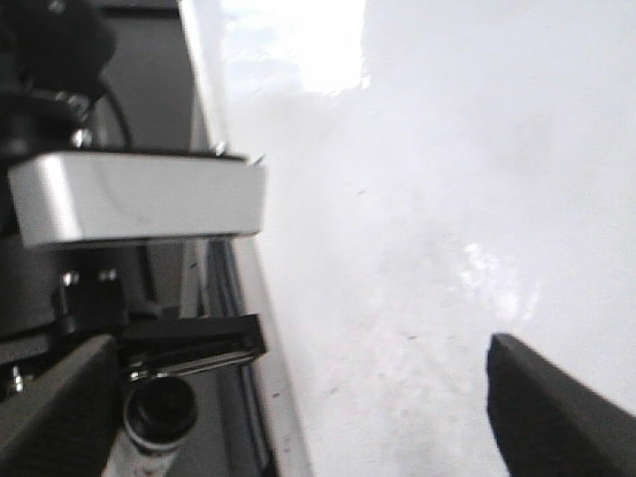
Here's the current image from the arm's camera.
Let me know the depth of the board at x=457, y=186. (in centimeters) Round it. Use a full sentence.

The board at x=457, y=186 lies at roughly 34 cm from the camera.

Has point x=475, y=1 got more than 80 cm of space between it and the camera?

Nope

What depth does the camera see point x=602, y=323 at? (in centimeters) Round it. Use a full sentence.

The depth of point x=602, y=323 is 26 cm.

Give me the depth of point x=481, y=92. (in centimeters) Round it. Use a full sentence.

From the viewpoint of this photo, point x=481, y=92 is 35 cm away.

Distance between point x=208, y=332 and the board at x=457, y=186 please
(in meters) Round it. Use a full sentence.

From point x=208, y=332 to the board at x=457, y=186 it is 0.19 m.

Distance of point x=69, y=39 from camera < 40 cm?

Yep

